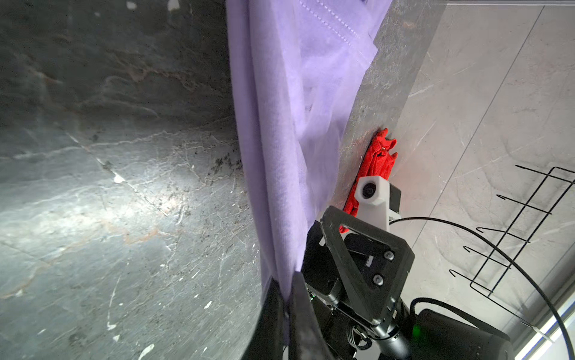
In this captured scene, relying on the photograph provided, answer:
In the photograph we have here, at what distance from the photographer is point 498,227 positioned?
0.525 m

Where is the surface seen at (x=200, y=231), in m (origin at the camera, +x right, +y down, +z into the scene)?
(-0.064, 0.042, 0.149)

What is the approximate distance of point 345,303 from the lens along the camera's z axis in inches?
6.33

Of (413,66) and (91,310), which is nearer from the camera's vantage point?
(91,310)

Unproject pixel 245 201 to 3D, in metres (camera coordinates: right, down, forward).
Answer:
(-0.037, 0.025, 0.177)

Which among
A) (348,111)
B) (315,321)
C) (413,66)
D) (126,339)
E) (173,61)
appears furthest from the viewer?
(413,66)

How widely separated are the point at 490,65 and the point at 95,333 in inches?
31.59

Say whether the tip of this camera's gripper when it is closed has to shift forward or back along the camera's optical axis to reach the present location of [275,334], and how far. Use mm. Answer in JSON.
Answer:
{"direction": "back", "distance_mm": 34}

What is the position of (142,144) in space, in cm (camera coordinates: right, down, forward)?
(-7.0, -1.2, 9.8)

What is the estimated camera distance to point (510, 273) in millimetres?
522

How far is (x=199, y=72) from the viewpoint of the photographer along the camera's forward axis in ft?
0.346

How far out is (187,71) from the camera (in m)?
0.101

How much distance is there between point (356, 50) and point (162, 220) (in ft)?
0.651

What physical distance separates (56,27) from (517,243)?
0.823 meters

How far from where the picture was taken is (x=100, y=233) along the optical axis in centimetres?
9.9

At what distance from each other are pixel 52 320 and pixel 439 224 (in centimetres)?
76.4

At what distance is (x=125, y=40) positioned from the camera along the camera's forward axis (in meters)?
0.079

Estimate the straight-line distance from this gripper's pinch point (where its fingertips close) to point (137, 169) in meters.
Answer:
0.090

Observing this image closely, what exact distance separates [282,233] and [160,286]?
0.116m

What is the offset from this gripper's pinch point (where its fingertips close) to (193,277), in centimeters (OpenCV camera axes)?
(-7.5, 3.0, 6.9)

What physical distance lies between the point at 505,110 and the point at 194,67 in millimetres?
715

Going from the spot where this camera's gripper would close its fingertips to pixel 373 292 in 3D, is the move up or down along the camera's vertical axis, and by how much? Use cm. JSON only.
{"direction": "down", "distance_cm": 2.9}

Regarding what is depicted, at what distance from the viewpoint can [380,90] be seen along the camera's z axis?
349mm

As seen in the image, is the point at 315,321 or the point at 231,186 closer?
the point at 315,321

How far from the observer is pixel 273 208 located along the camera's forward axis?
0.083 meters

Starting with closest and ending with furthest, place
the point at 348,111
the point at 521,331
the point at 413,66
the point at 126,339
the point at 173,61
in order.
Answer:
the point at 173,61
the point at 126,339
the point at 348,111
the point at 413,66
the point at 521,331

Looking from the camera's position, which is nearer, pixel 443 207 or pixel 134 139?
pixel 134 139
